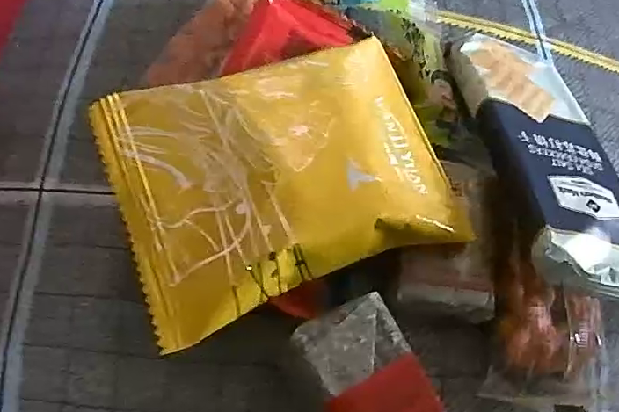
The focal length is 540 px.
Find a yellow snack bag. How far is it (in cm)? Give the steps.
Location: (251, 184)
Opposite edges: (235, 74), (312, 278)
Size in pixels = sqrt((312 - 235)^2 + (278 - 74)^2) = 218 px
Actual size: about 5.9 cm
Depth = focal length * actual size / size in pixels = 540 * 5.9 / 218 = 14.6 cm
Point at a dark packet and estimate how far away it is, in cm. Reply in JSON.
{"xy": [587, 243], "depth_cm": 13.8}
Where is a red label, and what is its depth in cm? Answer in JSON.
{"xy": [382, 410], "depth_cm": 12.8}
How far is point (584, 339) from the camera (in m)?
0.153
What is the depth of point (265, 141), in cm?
13.6
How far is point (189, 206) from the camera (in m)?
0.140
